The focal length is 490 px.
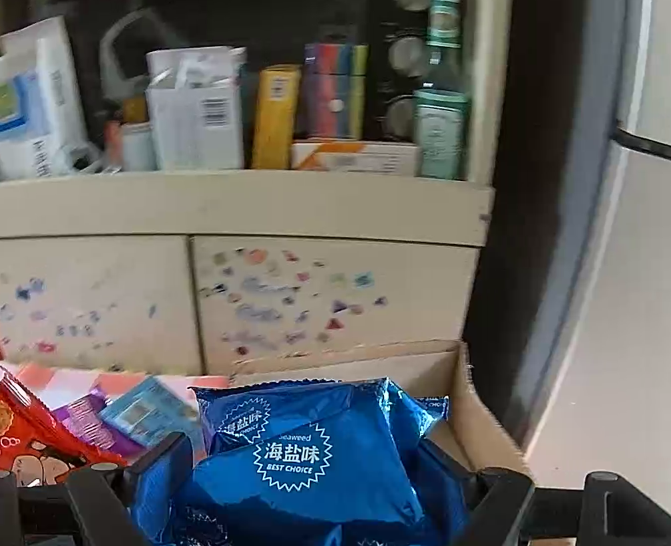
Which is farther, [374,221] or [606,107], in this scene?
[374,221]

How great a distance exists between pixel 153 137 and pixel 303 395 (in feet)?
1.153

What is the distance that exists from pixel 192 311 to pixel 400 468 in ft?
1.294

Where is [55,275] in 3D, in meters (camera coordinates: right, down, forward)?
(-0.285, -0.003, 0.450)

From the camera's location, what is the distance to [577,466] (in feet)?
1.454

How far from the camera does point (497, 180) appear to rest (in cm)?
56.1

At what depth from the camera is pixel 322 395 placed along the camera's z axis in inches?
4.75

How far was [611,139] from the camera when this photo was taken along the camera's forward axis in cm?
33.7

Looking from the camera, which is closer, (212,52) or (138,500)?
(138,500)

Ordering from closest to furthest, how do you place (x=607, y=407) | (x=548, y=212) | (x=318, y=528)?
(x=318, y=528)
(x=607, y=407)
(x=548, y=212)

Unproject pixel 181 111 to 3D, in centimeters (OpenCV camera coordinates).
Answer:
(-12.4, -13.6, 38.2)

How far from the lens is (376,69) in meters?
0.450

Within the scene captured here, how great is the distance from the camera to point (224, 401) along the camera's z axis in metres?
0.121

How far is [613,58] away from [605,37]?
2.4 cm

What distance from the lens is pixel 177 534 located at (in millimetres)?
101

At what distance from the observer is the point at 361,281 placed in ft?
1.510

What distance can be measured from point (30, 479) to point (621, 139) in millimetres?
405

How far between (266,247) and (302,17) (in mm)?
224

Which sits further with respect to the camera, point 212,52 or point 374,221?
point 374,221

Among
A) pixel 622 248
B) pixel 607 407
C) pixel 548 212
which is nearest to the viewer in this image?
pixel 622 248

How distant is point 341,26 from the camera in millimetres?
432

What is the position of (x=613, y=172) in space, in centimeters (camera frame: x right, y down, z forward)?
(20.3, -7.8, 31.7)

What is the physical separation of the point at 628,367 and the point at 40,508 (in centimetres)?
44.9
